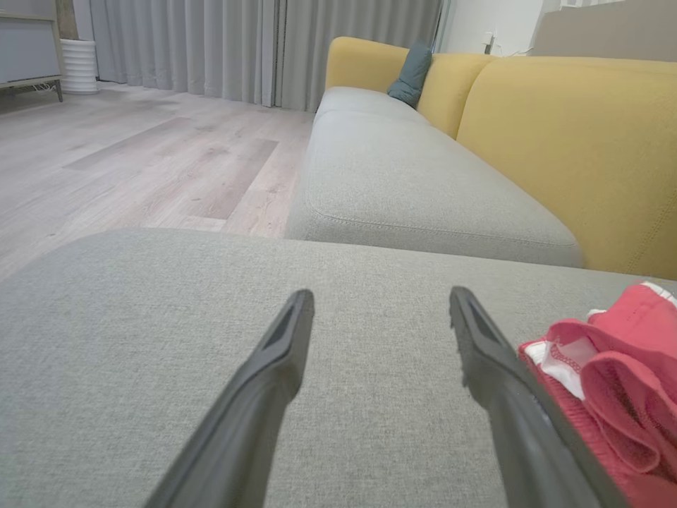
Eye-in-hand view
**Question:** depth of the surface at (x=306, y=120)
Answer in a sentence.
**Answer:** In camera coordinates, the surface at (x=306, y=120) has a depth of 3.132 m.

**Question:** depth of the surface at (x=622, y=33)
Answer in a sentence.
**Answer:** In camera coordinates, the surface at (x=622, y=33) has a depth of 1.002 m.

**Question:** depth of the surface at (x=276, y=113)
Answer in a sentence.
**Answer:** In camera coordinates, the surface at (x=276, y=113) has a depth of 3.224 m.

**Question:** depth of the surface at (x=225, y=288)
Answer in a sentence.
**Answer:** In camera coordinates, the surface at (x=225, y=288) has a depth of 0.308 m.

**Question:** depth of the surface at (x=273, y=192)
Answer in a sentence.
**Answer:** In camera coordinates, the surface at (x=273, y=192) has a depth of 1.546 m.

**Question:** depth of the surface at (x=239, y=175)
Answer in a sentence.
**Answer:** In camera coordinates, the surface at (x=239, y=175) has a depth of 1.675 m.

